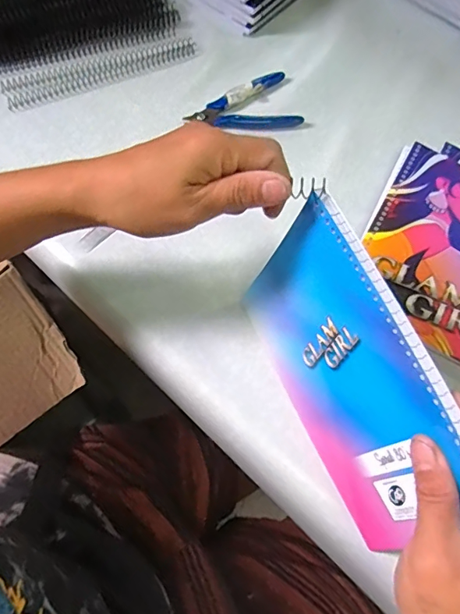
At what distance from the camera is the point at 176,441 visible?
49.7 cm

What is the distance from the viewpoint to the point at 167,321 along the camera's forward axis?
0.37 m

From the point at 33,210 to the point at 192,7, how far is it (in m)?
0.40

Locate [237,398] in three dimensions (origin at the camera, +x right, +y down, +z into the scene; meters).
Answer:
(0.005, 0.069, 0.357)

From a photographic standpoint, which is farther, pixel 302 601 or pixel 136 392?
pixel 136 392

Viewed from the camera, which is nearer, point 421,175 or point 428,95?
point 421,175

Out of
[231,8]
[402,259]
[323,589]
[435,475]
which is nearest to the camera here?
[435,475]

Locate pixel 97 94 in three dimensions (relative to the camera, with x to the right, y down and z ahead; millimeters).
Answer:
(-142, -227, 463)

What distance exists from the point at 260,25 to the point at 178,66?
0.360ft

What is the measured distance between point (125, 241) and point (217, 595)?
30.1cm

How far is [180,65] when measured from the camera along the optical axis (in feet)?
1.60

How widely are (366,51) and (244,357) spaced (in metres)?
0.41

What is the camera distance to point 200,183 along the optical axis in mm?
249

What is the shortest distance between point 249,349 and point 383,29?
44.9cm

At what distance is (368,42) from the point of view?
1.767ft

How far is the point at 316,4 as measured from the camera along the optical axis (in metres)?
0.55

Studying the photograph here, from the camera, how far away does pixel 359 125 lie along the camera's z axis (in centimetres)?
48.2

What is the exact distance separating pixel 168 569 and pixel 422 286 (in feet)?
1.06

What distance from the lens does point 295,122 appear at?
46.8 centimetres

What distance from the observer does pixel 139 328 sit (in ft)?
1.22

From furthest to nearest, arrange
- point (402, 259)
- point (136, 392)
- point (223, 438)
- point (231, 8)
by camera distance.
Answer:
point (136, 392) > point (231, 8) > point (402, 259) > point (223, 438)

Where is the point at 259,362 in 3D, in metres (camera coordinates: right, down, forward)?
(0.022, 0.043, 0.369)

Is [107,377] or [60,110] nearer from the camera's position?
[60,110]
